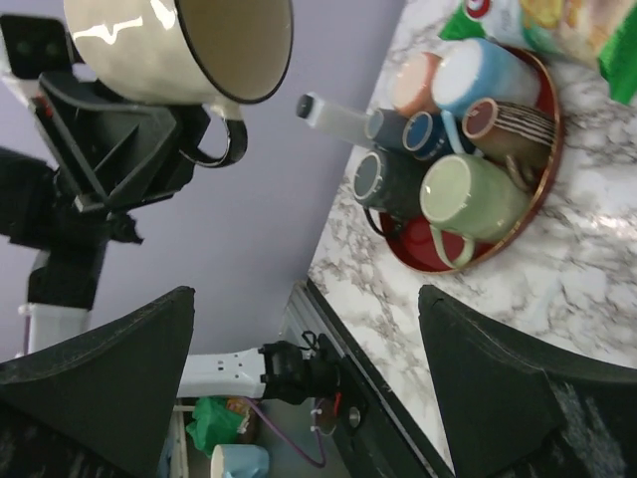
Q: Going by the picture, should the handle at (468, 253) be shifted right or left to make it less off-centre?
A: left
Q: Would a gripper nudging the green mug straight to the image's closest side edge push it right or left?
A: right
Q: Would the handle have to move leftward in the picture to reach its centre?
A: yes
